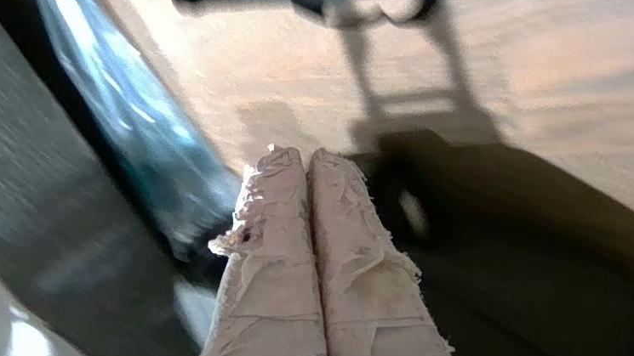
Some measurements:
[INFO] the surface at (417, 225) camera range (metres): 0.598
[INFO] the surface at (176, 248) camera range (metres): 0.874
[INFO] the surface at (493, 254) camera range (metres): 0.565
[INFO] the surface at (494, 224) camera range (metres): 0.594
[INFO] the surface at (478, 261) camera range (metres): 0.558
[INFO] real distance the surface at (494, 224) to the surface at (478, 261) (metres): 0.056
